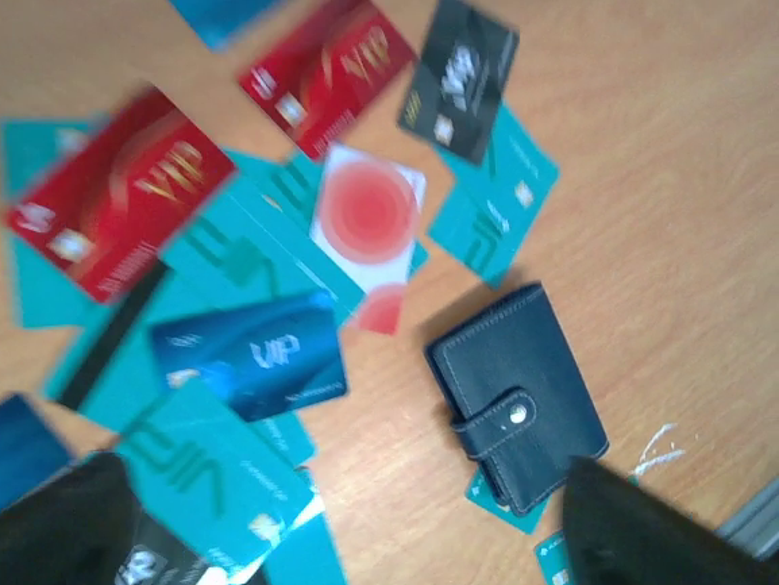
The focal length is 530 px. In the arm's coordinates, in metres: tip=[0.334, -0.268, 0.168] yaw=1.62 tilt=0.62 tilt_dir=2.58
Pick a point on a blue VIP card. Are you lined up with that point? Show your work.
Blue VIP card: pixel (267, 357)
Going straight down, the gripper lands at: (220, 385)
Error right in the image ≈ 0.021 m
Error up in the image ≈ 0.012 m
Image right, in the arm's axes = (cos(yaw), sin(yaw)) = (cos(1.62), sin(1.62)) = (-0.049, 0.999)
Image up, in the arm's axes = (-sin(yaw), cos(yaw)) = (-0.999, -0.049)
Move = error right * image right + error up * image up = 0.021 * (-0.049, 0.999) + 0.012 * (-0.999, -0.049) = (-0.013, 0.020) m
Target = tip + move = (0.334, -0.268) + (-0.013, 0.020) = (0.321, -0.248) m
Length of the move = sqrt((-0.013)^2 + 0.020^2) = 0.024 m
Lined up (within 0.02 m)? 0.024 >= 0.02, so no
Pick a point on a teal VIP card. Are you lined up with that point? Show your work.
Teal VIP card: pixel (492, 207)
Going straight down, the gripper lands at: (220, 385)
Error right in the image ≈ 0.144 m
Error up in the image ≈ 0.092 m
Image right, in the arm's axes = (cos(yaw), sin(yaw)) = (cos(1.62), sin(1.62)) = (-0.049, 0.999)
Image up, in the arm's axes = (-sin(yaw), cos(yaw)) = (-0.999, -0.049)
Move = error right * image right + error up * image up = 0.144 * (-0.049, 0.999) + 0.092 * (-0.999, -0.049) = (-0.099, 0.139) m
Target = tip + move = (0.334, -0.268) + (-0.099, 0.139) = (0.235, -0.129) m
Length of the move = sqrt((-0.099)^2 + 0.139^2) = 0.171 m
Lined up (within 0.02 m)? 0.171 >= 0.02, so no
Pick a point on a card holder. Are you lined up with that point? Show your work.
Card holder: pixel (506, 373)
Going straight down, the gripper lands at: (220, 385)
Error right in the image ≈ 0.143 m
Error up in the image ≈ 0.003 m
Image right, in the arm's axes = (cos(yaw), sin(yaw)) = (cos(1.62), sin(1.62)) = (-0.049, 0.999)
Image up, in the arm's axes = (-sin(yaw), cos(yaw)) = (-0.999, -0.049)
Move = error right * image right + error up * image up = 0.143 * (-0.049, 0.999) + 0.003 * (-0.999, -0.049) = (-0.010, 0.143) m
Target = tip + move = (0.334, -0.268) + (-0.010, 0.143) = (0.324, -0.125) m
Length of the move = sqrt((-0.010)^2 + 0.143^2) = 0.143 m
Lined up (within 0.02 m)? 0.143 >= 0.02, so no
